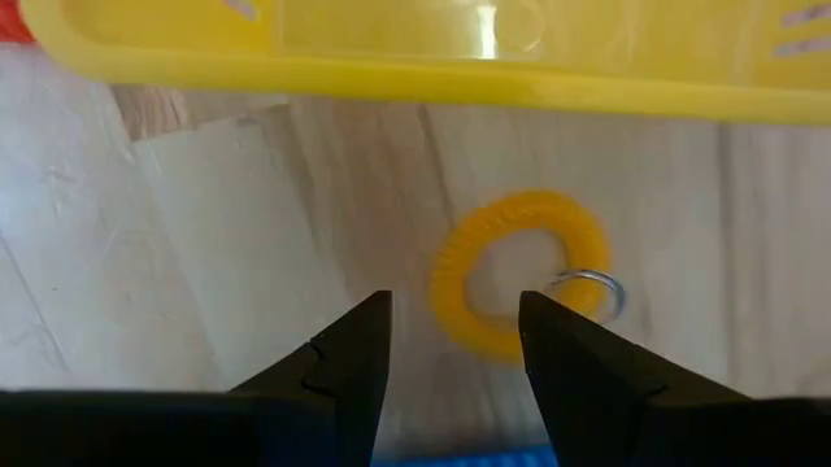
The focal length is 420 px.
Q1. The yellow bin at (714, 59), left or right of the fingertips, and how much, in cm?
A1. 6.8 centimetres to the right, more or less.

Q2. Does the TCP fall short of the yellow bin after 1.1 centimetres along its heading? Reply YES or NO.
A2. YES

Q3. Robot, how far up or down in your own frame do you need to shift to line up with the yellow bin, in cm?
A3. A correction of 6.1 centimetres up.

